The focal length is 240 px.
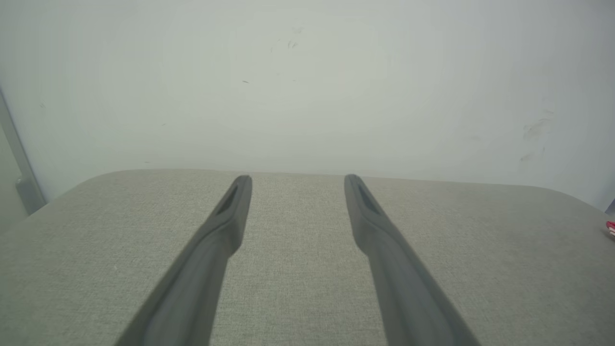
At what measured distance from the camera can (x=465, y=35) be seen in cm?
55.5

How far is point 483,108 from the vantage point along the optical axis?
24.90 inches

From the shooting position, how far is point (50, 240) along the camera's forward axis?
0.271 meters

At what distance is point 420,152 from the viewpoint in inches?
26.51

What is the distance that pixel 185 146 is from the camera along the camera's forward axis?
0.620m

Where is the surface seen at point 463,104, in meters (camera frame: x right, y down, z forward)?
(0.416, -0.163, 0.623)

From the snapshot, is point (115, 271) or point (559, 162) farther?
point (559, 162)

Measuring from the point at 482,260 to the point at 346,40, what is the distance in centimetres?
49.8

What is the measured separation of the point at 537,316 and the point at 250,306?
294mm

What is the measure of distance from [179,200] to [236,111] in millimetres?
295

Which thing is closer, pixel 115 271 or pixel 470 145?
pixel 115 271

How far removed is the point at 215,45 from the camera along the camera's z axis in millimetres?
526

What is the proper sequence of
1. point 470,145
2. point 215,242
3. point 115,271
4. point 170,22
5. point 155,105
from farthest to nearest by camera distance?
point 470,145 > point 155,105 > point 170,22 > point 115,271 > point 215,242

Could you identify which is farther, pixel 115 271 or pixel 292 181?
pixel 292 181

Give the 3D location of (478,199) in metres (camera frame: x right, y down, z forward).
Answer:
(0.324, 0.066, 0.442)

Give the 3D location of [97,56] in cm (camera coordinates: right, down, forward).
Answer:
(-48.5, -24.8, 51.7)

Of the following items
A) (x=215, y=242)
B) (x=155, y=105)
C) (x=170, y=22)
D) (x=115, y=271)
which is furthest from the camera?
(x=155, y=105)

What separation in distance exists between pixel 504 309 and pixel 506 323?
18mm

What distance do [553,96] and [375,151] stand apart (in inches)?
20.79

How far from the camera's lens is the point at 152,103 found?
22.37 inches

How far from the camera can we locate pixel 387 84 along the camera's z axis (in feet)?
1.931

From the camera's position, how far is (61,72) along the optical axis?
20.64 inches

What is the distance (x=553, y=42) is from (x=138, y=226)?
982mm
